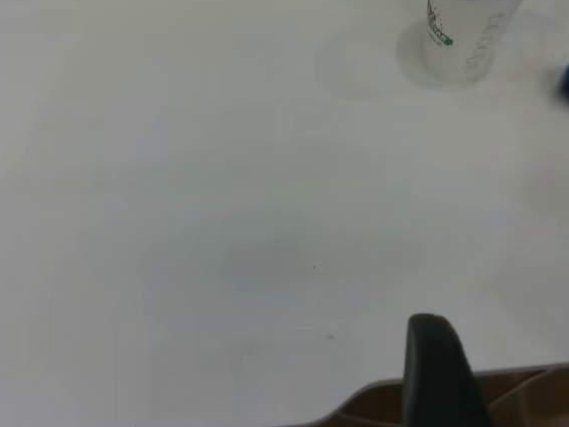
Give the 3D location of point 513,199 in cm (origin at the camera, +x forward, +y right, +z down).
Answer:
(52.8, 19.7, -1.2)

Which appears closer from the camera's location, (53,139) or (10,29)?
(53,139)

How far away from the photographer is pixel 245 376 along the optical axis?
1.544ft

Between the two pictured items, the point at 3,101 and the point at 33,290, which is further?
the point at 3,101

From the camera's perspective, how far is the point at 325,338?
1.577 ft

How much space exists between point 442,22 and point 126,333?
0.36 meters

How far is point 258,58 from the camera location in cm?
60.9

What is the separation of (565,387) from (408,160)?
2.805 feet

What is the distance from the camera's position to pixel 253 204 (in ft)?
1.76

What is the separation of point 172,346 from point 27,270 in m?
0.14

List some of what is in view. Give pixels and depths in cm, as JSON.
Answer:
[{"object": "cup", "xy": [474, 18], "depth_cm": 49.7}]

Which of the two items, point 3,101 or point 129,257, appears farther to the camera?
point 3,101

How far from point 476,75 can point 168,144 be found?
0.29 meters

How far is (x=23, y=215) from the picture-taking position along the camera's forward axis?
541mm

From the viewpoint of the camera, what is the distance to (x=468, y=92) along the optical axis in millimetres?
581

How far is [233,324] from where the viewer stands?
489 millimetres

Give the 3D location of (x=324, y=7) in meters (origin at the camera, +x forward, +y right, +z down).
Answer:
(0.636, 0.041, -0.211)

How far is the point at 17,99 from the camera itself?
1.961ft
